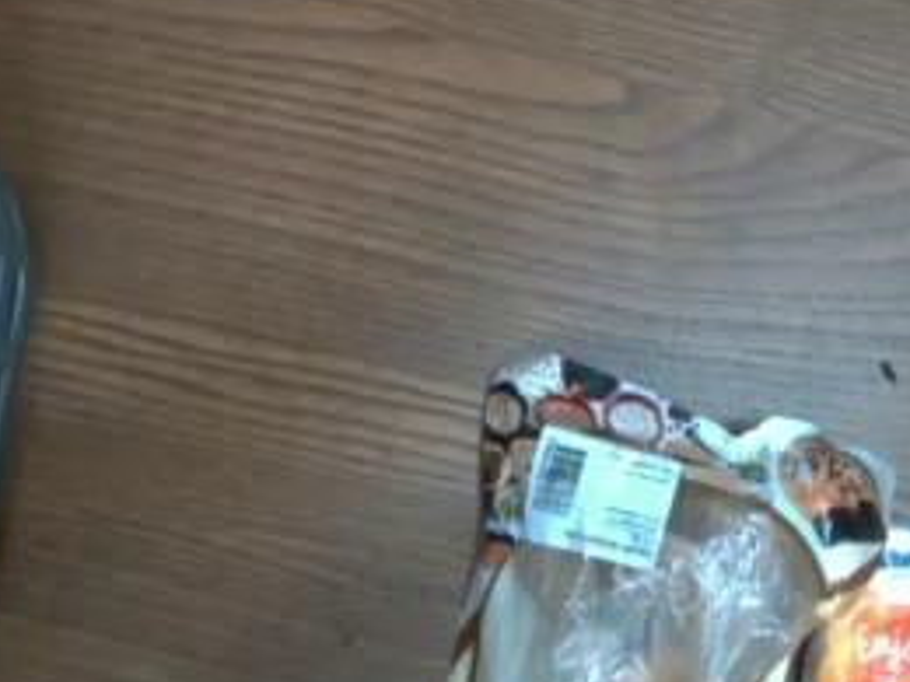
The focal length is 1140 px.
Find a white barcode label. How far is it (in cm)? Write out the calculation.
Position in the image: (600, 498)
Opposite edges: (532, 481), (665, 515)
Span in the image = sqrt((665 - 532)^2 + (515 - 481)^2) = 137 px
Physical span ≈ 4.6 cm
Distance from the camera = focal length * physical span / span in the image = 1140 * 4.6 / 137 = 38.3 cm
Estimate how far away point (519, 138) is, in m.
0.406
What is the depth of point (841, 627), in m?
0.389
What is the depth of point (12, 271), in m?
0.358
